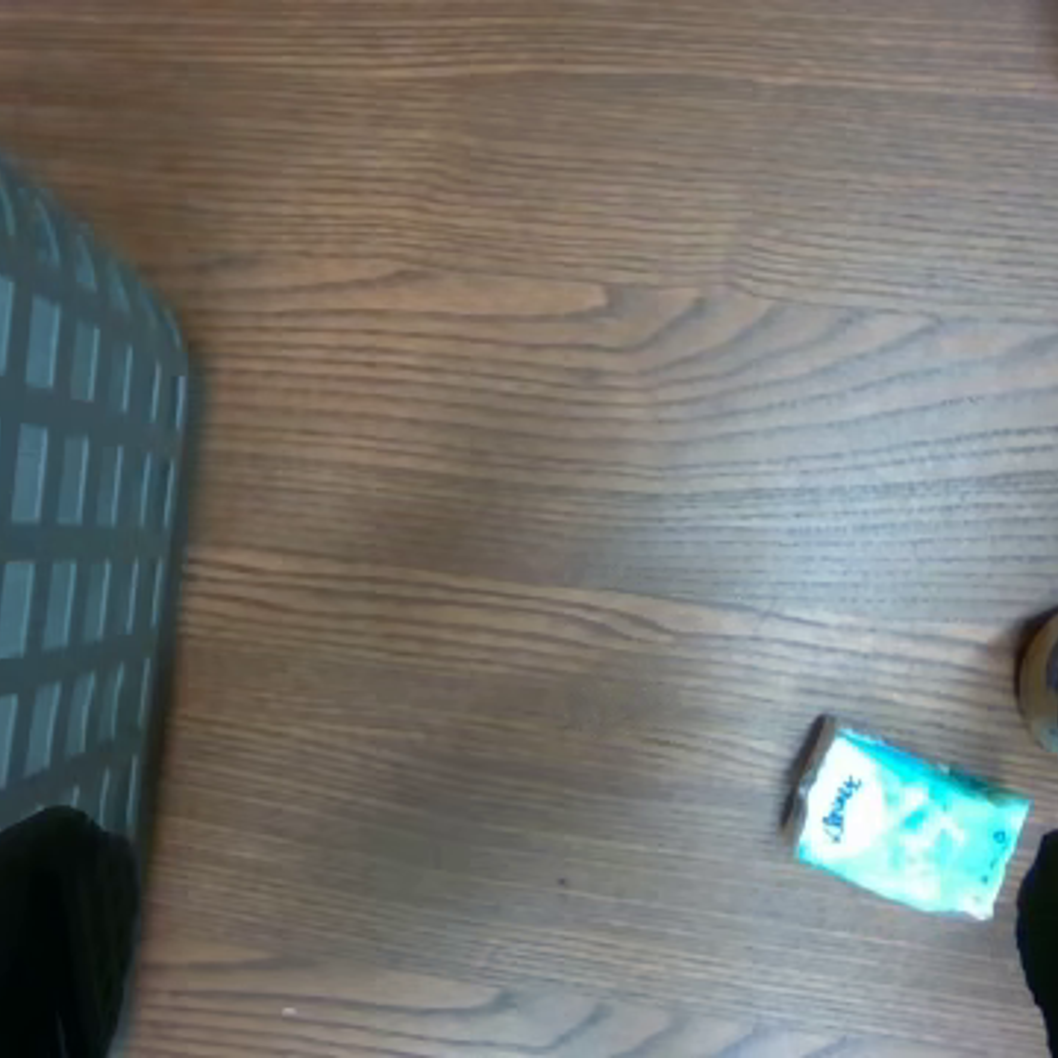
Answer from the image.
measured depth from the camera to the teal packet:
34.3 centimeters
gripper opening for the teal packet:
5.0 centimeters
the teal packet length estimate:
7.7 centimeters
